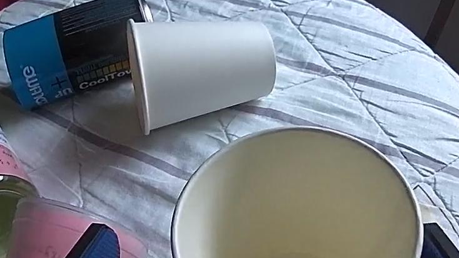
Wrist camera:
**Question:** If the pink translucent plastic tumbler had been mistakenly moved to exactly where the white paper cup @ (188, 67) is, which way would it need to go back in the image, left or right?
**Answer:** left

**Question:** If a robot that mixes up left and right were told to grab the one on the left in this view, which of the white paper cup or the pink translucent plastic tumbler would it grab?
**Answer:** the white paper cup

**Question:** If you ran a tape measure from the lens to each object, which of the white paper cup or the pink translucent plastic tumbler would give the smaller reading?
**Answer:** the pink translucent plastic tumbler

